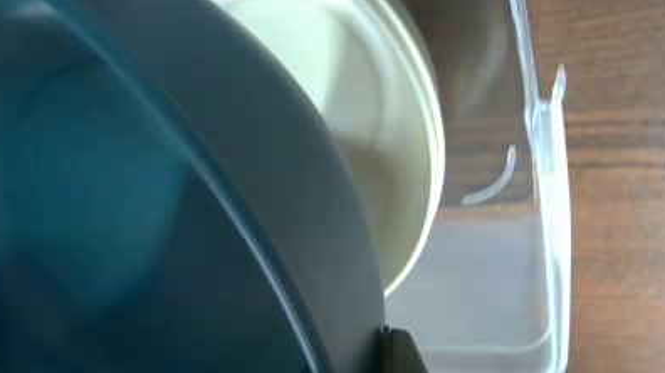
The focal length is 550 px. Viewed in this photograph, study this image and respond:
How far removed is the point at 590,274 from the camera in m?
0.269

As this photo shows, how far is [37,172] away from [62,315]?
40 mm

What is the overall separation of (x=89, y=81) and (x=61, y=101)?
0.011 meters

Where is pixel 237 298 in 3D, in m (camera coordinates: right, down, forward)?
(-0.024, 0.028, 0.140)

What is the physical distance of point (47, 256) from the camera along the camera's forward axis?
15.2 centimetres

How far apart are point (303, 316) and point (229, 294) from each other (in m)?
0.077

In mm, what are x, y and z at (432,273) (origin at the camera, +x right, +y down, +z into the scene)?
(56, 48, 303)

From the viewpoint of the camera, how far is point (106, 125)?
13.6cm

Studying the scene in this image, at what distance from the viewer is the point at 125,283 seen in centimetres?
15.0

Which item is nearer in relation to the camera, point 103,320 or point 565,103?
point 103,320

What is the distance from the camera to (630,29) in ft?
0.680

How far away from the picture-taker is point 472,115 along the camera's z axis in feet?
0.814

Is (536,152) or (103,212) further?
(536,152)

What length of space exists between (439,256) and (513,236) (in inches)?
1.65

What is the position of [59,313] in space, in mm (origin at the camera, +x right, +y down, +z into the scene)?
(-75, 35, 153)

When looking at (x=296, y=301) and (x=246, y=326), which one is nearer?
(x=296, y=301)

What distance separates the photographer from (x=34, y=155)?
0.145 metres

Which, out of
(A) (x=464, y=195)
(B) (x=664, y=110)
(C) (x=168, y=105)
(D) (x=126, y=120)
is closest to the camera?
(C) (x=168, y=105)

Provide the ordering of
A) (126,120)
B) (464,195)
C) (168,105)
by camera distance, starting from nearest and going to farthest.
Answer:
(168,105), (126,120), (464,195)

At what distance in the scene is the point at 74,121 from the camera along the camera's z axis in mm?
138

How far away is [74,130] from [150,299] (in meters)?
0.048

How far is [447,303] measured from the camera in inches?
12.27

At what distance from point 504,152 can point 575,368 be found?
5.52 inches
